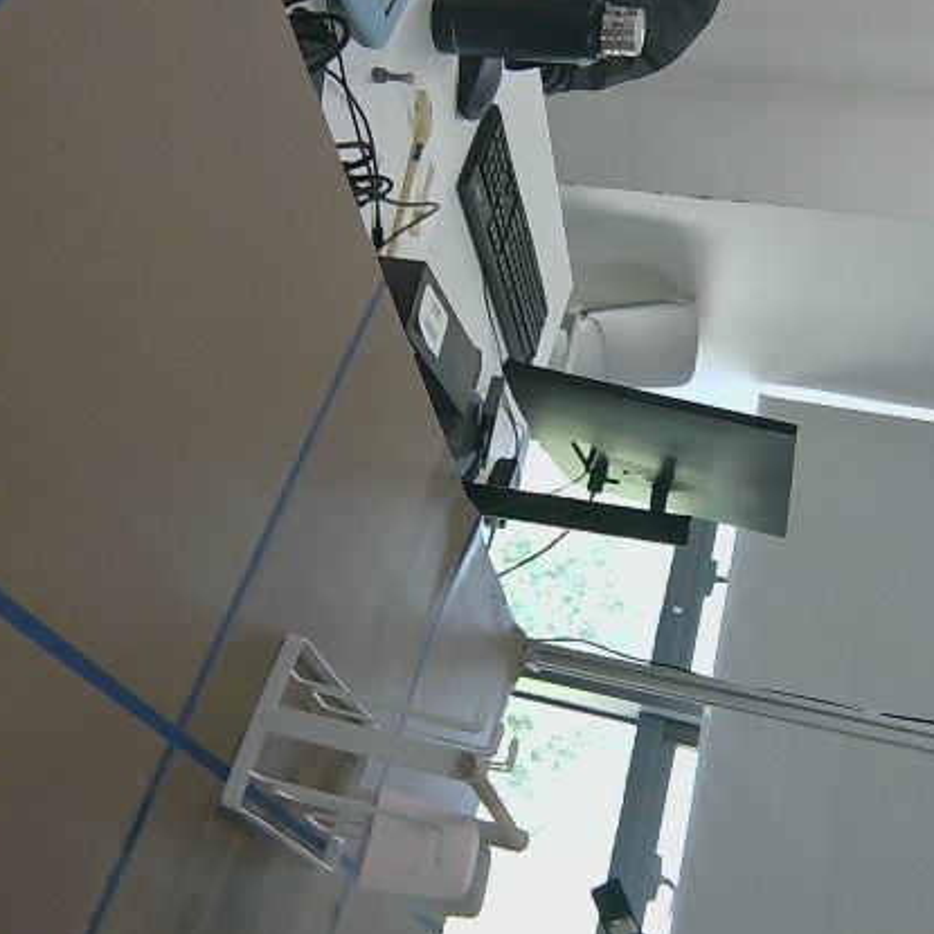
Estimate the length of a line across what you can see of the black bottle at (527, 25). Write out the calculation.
Physical span ≈ 22.9 cm
Edge pixels: (430, 20), (641, 32)
Apparent span = √((641 − 430)² + (32 − 20)²) = 211 px
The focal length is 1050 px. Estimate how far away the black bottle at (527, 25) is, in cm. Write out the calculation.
Distance from the camera = focal length × physical span / apparent span = 1050 × 22.9 / 211 = 114.0 cm
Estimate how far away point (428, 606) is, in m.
1.109
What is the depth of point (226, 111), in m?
0.625
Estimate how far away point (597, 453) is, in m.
1.310
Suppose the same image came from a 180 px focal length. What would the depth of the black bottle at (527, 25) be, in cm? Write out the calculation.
Distance from the camera = focal length × physical span / apparent span = 180 × 22.9 / 211 = 19.5 cm
